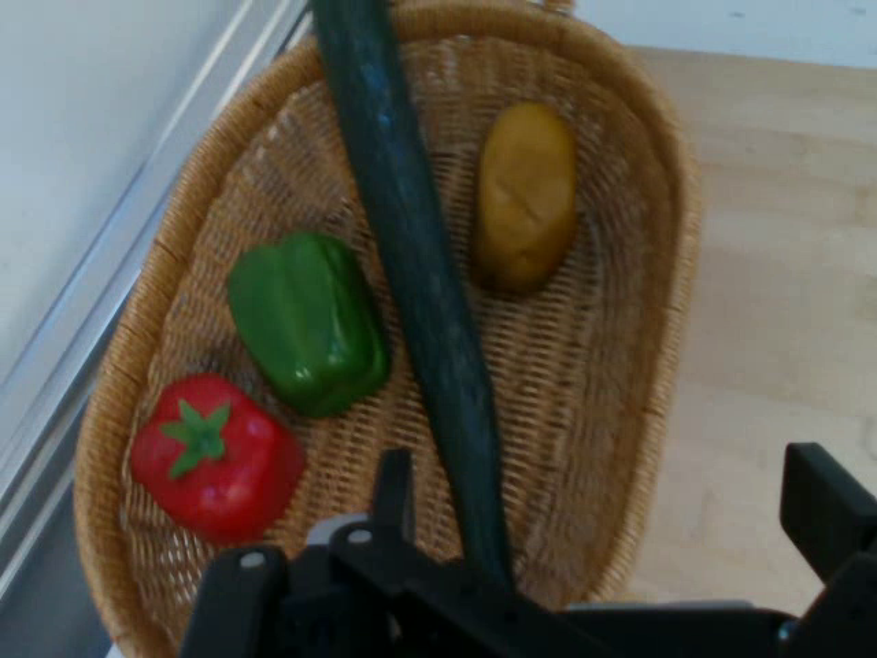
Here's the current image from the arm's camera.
Tell me the width of the pepper @ (306, 315) in the real world. Report lengths in cm. Roughly is fine.
=> The pepper @ (306, 315): about 6 cm.
The pepper @ (306, 315) — depth in cm? Roughly is fine.
=> Its depth is about 40 cm.
